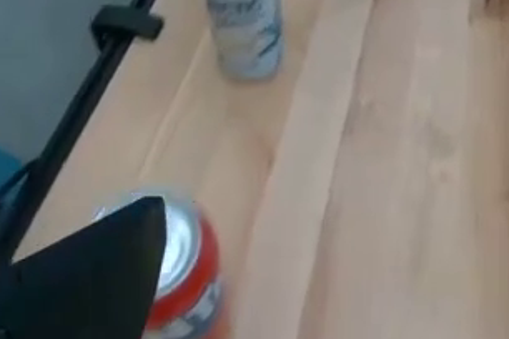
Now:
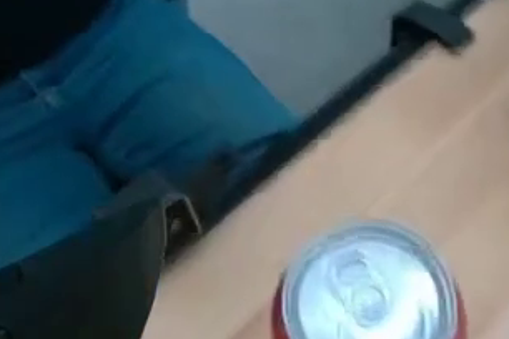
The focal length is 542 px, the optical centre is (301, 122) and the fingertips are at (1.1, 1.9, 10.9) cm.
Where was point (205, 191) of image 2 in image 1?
out of view
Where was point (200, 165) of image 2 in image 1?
out of view
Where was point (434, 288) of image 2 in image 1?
[187, 217]
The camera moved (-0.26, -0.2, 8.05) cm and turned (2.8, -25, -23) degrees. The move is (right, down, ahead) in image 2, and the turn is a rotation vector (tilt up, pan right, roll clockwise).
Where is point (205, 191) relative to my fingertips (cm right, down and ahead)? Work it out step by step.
Match in image 1: out of view, so can't triangulate
Depth ~ 30.4 cm
Right of the camera = (x - centre x) * depth / focal length = (205 - 301) * 30.4 / 542 = -5.4 cm
Down from the camera = (y - centre y) * depth / focal length = (191 - 122) * 30.4 / 542 = 3.9 cm
From the fingertips = (right, down, depth) - fingertips = (-5.4, 3.9, 30.4) - (1.1, 1.9, 10.9) = (-6.5, 2.0, 19.5) cm
Would the fingertips close on that exact spot? no
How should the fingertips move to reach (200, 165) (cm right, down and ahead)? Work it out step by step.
Match in image 1: out of view, so can't triangulate
Depth ~ 30.2 cm
Right of the camera = (x - centre x) * depth / focal length = (200 - 301) * 30.2 / 542 = -5.6 cm
Down from the camera = (y - centre y) * depth / focal length = (165 - 122) * 30.2 / 542 = 2.4 cm
From the fingertips = (right, down, depth) - fingertips = (-5.6, 2.4, 30.2) - (1.1, 1.9, 10.9) = (-6.7, 0.5, 19.3) cm
Would the fingertips close on that exact spot? no
